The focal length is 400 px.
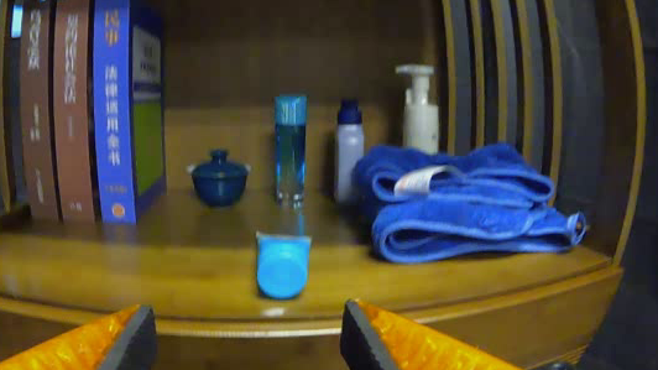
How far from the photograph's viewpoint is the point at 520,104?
393 millimetres

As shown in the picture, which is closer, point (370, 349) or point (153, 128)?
point (370, 349)

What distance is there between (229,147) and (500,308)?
1.360ft

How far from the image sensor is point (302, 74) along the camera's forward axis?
53.0cm

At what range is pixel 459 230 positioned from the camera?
28.8 cm

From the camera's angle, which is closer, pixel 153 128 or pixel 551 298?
pixel 551 298

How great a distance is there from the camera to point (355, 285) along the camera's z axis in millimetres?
274

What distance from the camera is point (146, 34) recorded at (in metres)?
0.392

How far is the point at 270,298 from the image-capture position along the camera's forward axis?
250 mm

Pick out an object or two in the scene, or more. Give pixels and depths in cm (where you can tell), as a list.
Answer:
- pump bottle (419,108): 48.0 cm
- countertop (93,270): 26.0 cm
- white bottle (350,151)
- tall blue bottle (291,147): 45.5 cm
- folded blue towel (463,199): 29.8 cm
- light blue tube (283,266): 24.3 cm

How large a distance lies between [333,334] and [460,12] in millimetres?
503

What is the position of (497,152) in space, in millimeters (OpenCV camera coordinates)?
(178, -33, 398)

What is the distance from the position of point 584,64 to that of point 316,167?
66.7 cm

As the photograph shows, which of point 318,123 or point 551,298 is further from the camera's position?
point 318,123

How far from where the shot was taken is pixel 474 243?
0.301 metres

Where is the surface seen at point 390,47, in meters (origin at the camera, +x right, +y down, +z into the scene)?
(0.093, -0.219, 0.542)

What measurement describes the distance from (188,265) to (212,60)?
0.343 m

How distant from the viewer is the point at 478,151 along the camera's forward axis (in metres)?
0.407
